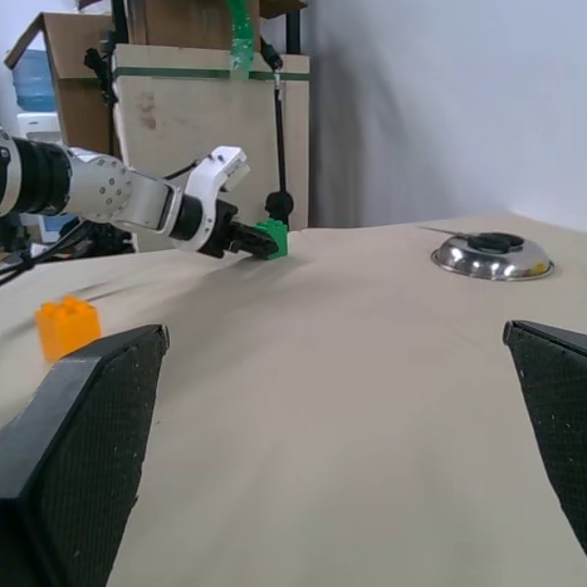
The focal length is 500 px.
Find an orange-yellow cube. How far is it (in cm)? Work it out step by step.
Position in the image: (67, 323)
Opposite edges: (40, 336), (97, 315)
Span in pixels = sqrt((97 - 40)**2 + (336 - 315)**2) = 61 px
Real span ~ 4.4 cm
Depth = focal length * real span / span in pixels = 500 * 4.4 / 61 = 36.1 cm
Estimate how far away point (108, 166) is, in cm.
42.6
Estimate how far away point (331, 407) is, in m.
0.31
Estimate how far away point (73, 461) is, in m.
0.06
